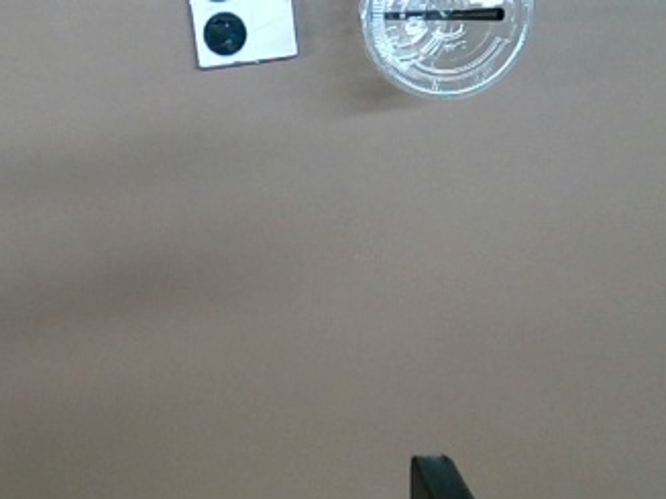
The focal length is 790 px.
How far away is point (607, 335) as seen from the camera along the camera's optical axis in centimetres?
67.6

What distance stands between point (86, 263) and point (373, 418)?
0.268 m

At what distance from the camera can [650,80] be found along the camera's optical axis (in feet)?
2.035

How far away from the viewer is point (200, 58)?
0.578m

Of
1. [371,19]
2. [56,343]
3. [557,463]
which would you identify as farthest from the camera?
[557,463]

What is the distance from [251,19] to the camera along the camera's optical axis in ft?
1.883

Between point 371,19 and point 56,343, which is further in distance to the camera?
point 56,343

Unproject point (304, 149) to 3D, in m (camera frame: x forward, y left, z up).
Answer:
(0.607, 0.023, 0.077)

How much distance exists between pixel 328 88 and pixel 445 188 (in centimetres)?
12.0

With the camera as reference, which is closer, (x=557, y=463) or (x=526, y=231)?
(x=526, y=231)

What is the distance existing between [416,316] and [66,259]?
28.4cm

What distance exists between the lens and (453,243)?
64.0 cm

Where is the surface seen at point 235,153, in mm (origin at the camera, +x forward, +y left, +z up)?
(602, 76, 74)

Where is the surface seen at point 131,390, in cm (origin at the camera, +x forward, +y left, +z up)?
(64.7, 16.8, -11.6)

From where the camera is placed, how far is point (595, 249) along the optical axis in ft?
2.145

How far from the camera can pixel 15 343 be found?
2.054ft

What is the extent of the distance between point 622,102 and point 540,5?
9.9 cm

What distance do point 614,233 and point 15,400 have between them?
503 millimetres

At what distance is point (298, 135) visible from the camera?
1.979 feet

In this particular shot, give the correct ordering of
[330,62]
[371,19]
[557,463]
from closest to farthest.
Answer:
[371,19] < [330,62] < [557,463]

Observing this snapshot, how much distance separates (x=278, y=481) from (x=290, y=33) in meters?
0.372

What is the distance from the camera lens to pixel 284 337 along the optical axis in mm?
648
